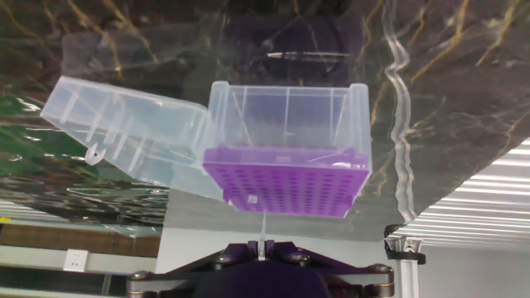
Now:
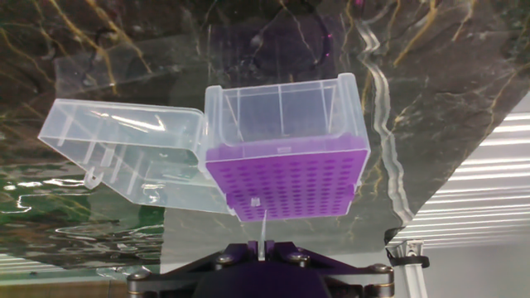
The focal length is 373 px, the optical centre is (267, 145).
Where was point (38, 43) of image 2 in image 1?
[43, 23]
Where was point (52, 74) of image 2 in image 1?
[58, 53]
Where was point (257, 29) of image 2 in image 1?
[270, 32]
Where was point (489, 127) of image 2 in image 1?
[504, 148]
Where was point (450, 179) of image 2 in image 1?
[457, 189]
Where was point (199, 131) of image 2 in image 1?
[201, 127]
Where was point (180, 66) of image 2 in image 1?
[188, 59]
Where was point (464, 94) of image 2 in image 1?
[481, 116]
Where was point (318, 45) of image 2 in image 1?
[332, 55]
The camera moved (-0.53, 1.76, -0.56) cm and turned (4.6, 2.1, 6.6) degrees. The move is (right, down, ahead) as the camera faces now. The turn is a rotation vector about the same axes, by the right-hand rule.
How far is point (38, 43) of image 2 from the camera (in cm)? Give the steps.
In image 1: (43, 23)
Lens distortion: small
Without the rotation = (43, 23) rotated by (-4.6, -2.1, -6.6) degrees = (18, 80)
Disparity in y = 80 - 43 = 37 px
Pixels from centre = 80 - 145 = -65 px
Depth = (focal length × move down - pixels from centre × move ahead) / disparity = (373 × 1.76 - (-65) × (-0.56)) / 37 = (656.48 - 36.4) / 37 = 620.08 / 37 = 16.8 cm
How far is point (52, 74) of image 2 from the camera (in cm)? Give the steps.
In image 1: (58, 53)
Lens distortion: small
Without the rotation = (58, 53) rotated by (-4.6, -2.1, -6.6) degrees = (35, 108)
Disparity in y = 108 - 74 = 34 px
Pixels from centre = 108 - 145 = -37 px
Depth = (focal length × move down - pixels from centre × move ahead) / disparity = (373 × 1.76 - (-37) × (-0.56)) / 34 = (656.48 - 20.72) / 34 = 635.76 / 34 = 18.7 cm
